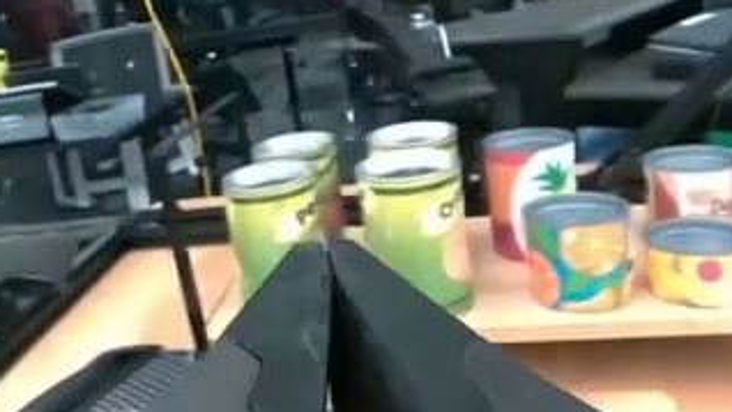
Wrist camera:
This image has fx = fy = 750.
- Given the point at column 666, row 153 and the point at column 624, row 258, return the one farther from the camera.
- The point at column 666, row 153
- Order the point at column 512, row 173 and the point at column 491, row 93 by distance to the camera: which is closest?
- The point at column 512, row 173
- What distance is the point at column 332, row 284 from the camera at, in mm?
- ~91 mm
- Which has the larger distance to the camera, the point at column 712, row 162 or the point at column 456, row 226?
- The point at column 712, row 162
